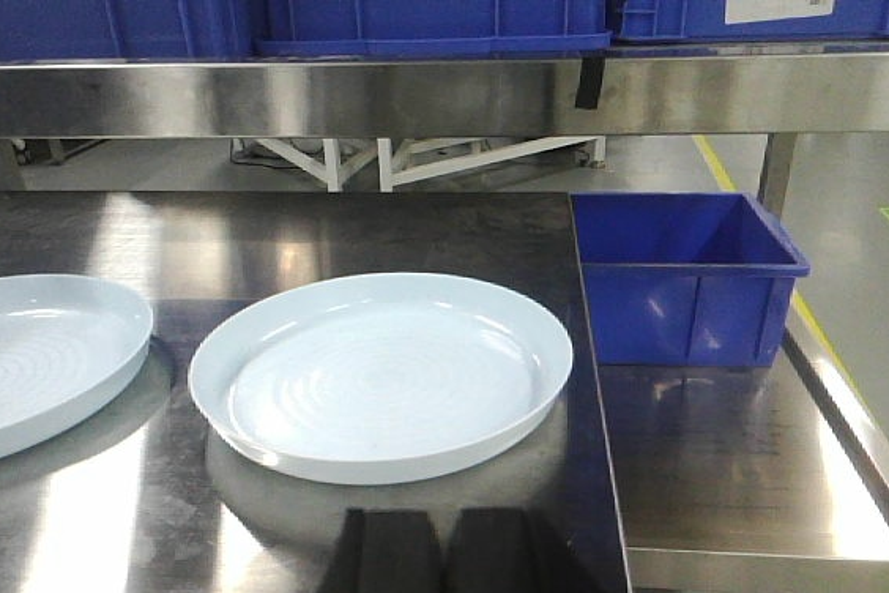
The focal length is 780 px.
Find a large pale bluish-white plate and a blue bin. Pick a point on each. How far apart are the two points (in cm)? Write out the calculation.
Large pale bluish-white plate: at (374, 377), depth ≈ 39.9 cm
Blue bin: at (689, 275), depth ≈ 110.8 cm
Offset across the image ≈ 40.5 cm
Depth offset = 110.8 - 39.9 = 70.9 cm
Straight-line distance = sqrt(offset across the image^2 + depth offset^2) = sqrt(40.5^2 + 70.9^2) = 81.7 cm
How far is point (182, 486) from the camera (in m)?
0.33
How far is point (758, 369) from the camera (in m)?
1.17
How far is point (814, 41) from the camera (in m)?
0.70
